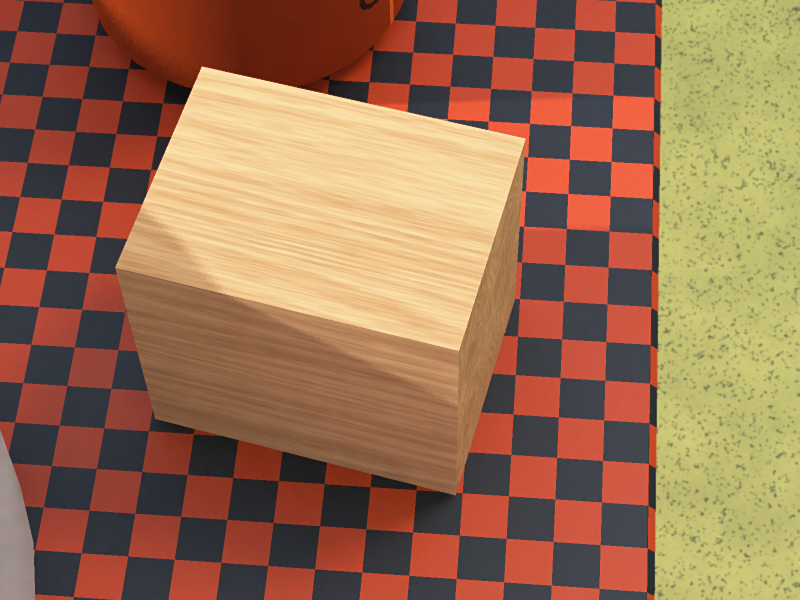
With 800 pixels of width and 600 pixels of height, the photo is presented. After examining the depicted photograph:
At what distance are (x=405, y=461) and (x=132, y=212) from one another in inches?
3.95

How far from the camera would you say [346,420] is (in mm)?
413

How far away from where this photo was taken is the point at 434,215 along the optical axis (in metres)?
0.390

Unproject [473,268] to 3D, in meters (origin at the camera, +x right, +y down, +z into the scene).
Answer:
(0.015, -0.006, 0.383)

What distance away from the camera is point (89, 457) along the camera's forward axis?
43.5cm

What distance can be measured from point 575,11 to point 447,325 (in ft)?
0.501

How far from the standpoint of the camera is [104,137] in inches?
18.98

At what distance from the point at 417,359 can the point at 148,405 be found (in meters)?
0.087

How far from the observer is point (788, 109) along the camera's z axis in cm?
152.6

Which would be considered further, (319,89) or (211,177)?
(319,89)

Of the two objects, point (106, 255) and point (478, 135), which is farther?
point (106, 255)

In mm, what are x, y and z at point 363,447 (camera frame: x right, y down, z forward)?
(-8, 32, 422)

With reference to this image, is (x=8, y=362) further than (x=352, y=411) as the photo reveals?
Yes

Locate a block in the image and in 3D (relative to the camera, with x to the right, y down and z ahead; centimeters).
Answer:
[325,276], at (-1.5, -0.5, 38.3)

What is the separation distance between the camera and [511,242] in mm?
420

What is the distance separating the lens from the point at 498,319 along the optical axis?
43.0 centimetres

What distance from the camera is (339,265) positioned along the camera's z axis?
1.260 ft

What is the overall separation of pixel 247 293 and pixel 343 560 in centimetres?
7.3
